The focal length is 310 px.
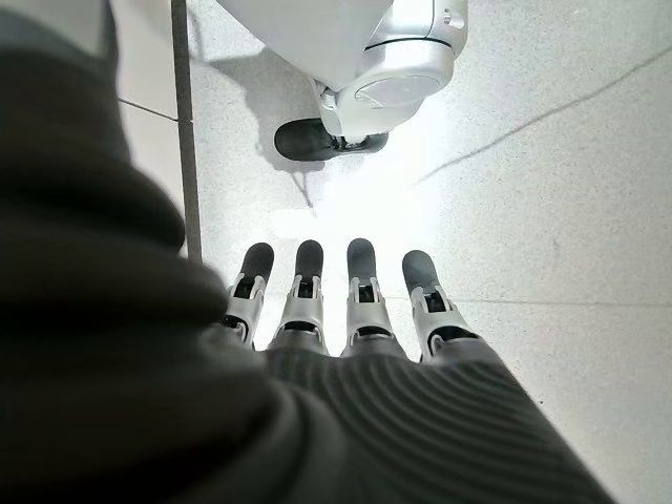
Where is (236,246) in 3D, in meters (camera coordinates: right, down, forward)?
(-0.131, -0.015, 0.569)

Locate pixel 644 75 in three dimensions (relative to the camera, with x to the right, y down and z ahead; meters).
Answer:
(0.523, -0.279, 0.465)

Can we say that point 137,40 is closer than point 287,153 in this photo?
Yes

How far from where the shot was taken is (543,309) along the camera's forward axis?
1.760ft

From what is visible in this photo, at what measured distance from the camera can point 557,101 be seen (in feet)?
1.585

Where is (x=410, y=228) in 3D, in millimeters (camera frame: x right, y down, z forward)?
(174, -45, 536)

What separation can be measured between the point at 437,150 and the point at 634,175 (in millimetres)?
314

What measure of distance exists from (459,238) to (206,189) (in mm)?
445

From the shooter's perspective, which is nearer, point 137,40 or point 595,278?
point 137,40

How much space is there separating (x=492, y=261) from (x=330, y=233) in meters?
0.280

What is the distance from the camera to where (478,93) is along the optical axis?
0.491 meters

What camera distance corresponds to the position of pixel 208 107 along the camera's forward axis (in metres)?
0.522

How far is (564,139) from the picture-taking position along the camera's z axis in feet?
1.609

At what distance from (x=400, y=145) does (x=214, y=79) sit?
32.3cm

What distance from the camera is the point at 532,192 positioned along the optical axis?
1.664 feet

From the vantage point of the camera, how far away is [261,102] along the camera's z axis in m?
0.514

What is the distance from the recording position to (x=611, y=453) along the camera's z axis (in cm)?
56.8

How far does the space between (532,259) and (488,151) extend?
0.196 metres

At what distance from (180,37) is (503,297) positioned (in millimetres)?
689

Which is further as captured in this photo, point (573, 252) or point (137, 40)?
point (573, 252)

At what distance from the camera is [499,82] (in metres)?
0.486
